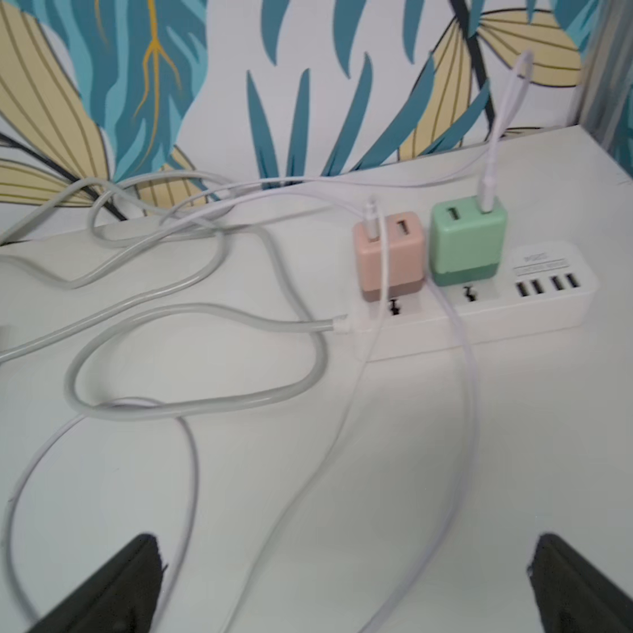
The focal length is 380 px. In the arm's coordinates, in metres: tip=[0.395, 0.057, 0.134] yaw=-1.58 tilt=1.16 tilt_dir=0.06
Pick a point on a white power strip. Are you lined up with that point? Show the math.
White power strip: at (485, 312)
Going straight down, the gripper lands at: (382, 614)
Error right in the image: about 0.076 m
Error up in the image: about 0.146 m
Image right, in the arm's axes = (cos(yaw), sin(yaw)) = (cos(-1.58), sin(-1.58)) = (-0.009, -1.000)
Image up, in the arm's axes = (-sin(yaw), cos(yaw)) = (1.000, -0.009)
Move = error right * image right + error up * image up = 0.076 * (-0.009, -1.000) + 0.146 * (1.000, -0.009) = (0.145, -0.077) m
Goal = tip + move = (0.395, 0.057) + (0.145, -0.077) = (0.540, -0.020) m
Distance to move = sqrt(0.145^2 + (-0.077)^2) = 0.164 m
Lined up (within 0.02 m)? 0.164 >= 0.02, so no
